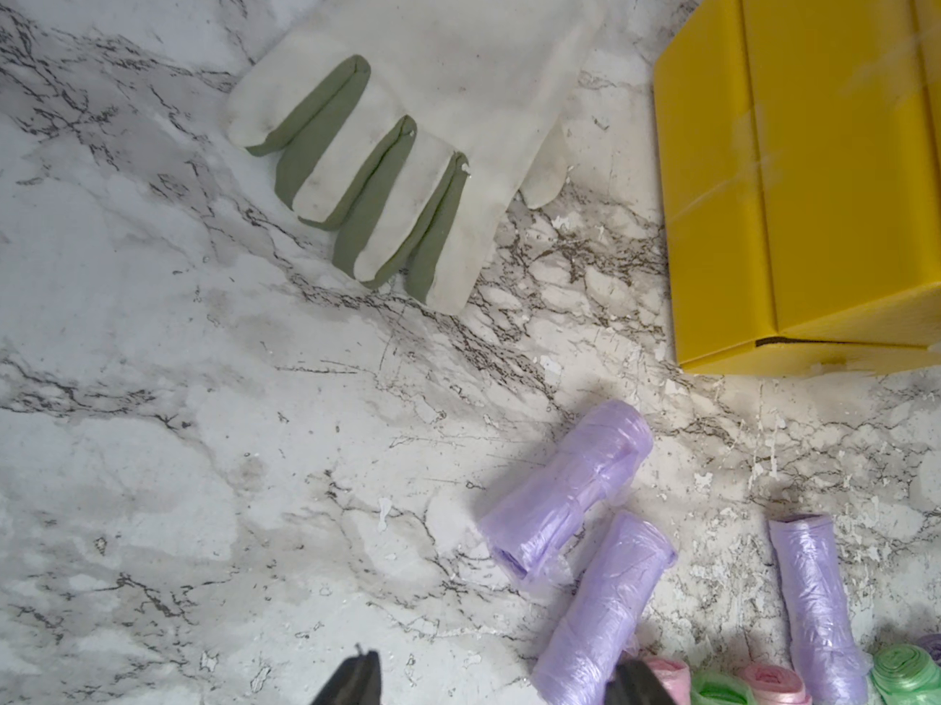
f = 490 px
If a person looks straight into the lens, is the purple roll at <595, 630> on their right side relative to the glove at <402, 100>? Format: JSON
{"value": "no"}

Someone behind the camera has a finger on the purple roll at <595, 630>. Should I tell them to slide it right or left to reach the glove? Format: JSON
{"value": "left"}

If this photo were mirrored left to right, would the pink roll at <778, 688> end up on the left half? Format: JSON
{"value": "yes"}

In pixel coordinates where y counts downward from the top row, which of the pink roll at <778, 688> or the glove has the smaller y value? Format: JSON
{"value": "the glove"}

